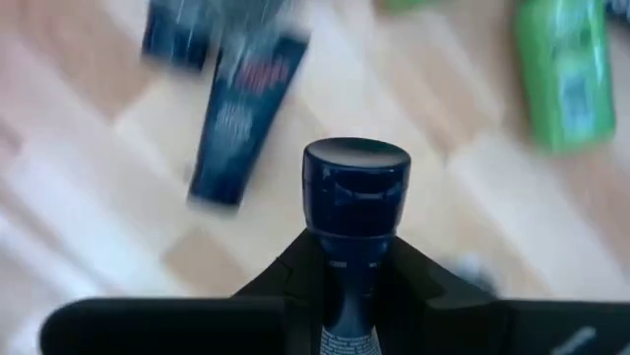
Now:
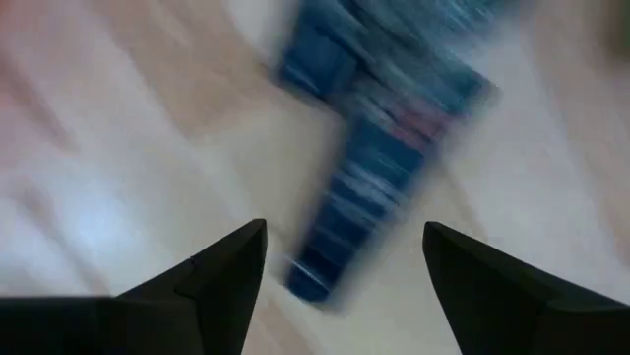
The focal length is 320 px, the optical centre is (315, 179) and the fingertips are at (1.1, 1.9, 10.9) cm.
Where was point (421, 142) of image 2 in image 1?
[271, 84]
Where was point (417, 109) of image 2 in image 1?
[262, 63]
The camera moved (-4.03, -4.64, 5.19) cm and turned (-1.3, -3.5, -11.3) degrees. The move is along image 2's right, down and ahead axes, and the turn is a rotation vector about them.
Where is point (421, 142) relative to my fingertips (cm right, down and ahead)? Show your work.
In image 1: (271, 84)
Lens distortion: small
Without the rotation = (271, 84) rotated by (1.3, 3.5, 11.3) degrees = (311, 72)
Parallax in x = 311 - 421 = -110 px
Pixels from centre = 311 - 315 = -4 px
Depth = (focal length * move right - pixels from centre * move ahead) / parallax = (320 * (-4.03) - (-4) * 5.19) / (-110) = (-1289.6 - (-20.76)) / (-110) = -1268.84 / (-110) = 11.5 cm
Right of the camera = (x - centre x) * depth / focal length = (421 - 315) * 11.5 / 320 = 3.8 cm
Down from the camera = (y - centre y) * depth / focal length = (142 - 179) * 11.5 / 320 = -1.3 cm
From the fingertips = (right, down, depth) - fingertips = (3.8, -1.3, 11.5) - (1.1, 1.9, 10.9) = (2.7, -3.2, 0.6) cm
If I closed now, would that point be between the fingertips? no
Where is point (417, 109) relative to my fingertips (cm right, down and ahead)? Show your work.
In image 1: (262, 63)
Lens distortion: small
Without the rotation = (262, 63) rotated by (1.3, 3.5, 11.3) degrees = (306, 49)
Parallax in x = 306 - 417 = -111 px
Pixels from centre = 306 - 315 = -9 px
Depth = (focal length * move right - pixels from centre * move ahead) / parallax = (320 * (-4.03) - (-9) * 5.19) / (-111) = (-1289.6 - (-46.71)) / (-111) = -1242.89 / (-111) = 11.2 cm
Right of the camera = (x - centre x) * depth / focal length = (417 - 315) * 11.2 / 320 = 3.6 cm
Down from the camera = (y - centre y) * depth / focal length = (109 - 179) * 11.2 / 320 = -2.5 cm
From the fingertips = (right, down, depth) - fingertips = (3.6, -2.5, 11.2) - (1.1, 1.9, 10.9) = (2.5, -4.4, 0.3) cm
If I closed now, would that point be between the fingertips? no
